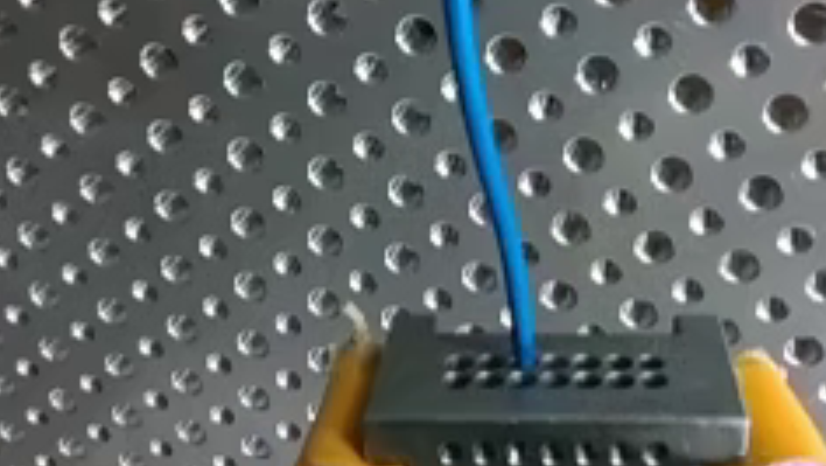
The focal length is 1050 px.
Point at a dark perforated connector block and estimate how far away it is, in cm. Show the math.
Position in the image: (603, 422)
Edges: (369, 404), (740, 404)
Span in pixels = 740 − 369 = 371 px
True span ≈ 4.0 cm
Distance = focal length × true span / span in pixels = 1050 × 4.0 / 371 = 11.3 cm
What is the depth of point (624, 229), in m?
0.244
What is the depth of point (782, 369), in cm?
25.8
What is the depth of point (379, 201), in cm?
25.4
